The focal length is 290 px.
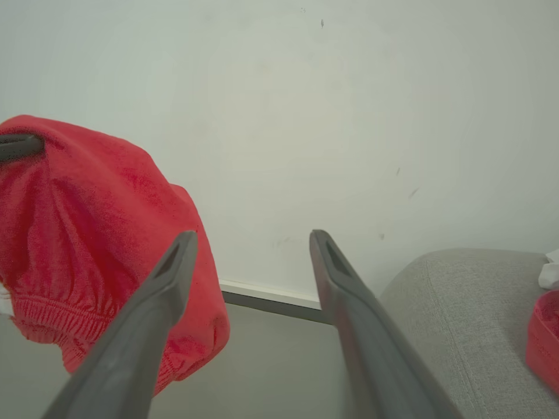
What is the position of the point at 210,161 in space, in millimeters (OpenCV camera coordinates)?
(-132, -91, 544)

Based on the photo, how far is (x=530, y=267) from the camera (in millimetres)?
321

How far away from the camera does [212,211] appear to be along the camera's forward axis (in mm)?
587

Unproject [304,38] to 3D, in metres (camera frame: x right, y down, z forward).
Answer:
(0.036, -0.250, 0.434)

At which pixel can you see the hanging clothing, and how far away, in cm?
[83, 233], 17.5 cm

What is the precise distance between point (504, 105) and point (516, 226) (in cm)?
19.8

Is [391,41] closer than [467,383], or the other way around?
[467,383]

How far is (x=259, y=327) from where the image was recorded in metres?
0.63

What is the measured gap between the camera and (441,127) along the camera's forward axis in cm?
44.3

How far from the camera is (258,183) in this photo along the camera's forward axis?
0.54m

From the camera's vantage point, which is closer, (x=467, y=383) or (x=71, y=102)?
(x=467, y=383)

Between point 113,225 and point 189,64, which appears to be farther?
point 189,64

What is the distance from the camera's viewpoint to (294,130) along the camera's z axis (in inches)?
19.27

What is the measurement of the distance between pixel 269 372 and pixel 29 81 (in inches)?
30.31

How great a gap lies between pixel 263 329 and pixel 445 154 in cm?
49.8

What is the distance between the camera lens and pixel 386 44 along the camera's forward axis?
0.42 meters

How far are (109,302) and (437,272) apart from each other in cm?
34.9

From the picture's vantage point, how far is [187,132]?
1.737 feet
